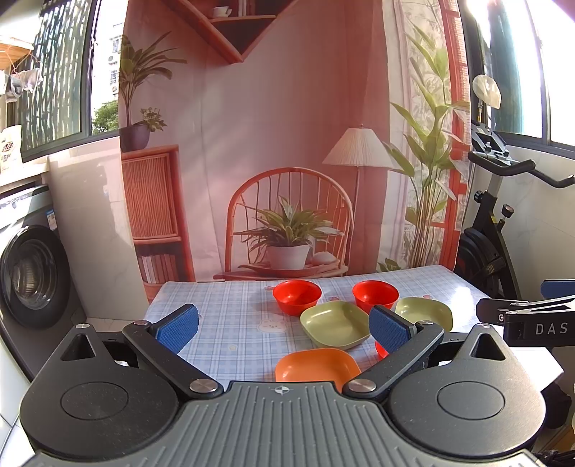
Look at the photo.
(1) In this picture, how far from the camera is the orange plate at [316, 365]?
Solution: Somewhere near 46.4 centimetres.
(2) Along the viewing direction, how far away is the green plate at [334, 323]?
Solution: Depth: 59.4 centimetres.
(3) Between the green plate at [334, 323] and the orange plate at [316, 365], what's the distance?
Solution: Close to 14.8 centimetres.
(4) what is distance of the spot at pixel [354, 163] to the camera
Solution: The camera is 79.7 centimetres from the spot at pixel [354, 163].
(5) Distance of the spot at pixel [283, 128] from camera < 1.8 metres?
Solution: yes
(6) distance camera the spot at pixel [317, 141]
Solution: I'd say 76.1 centimetres.
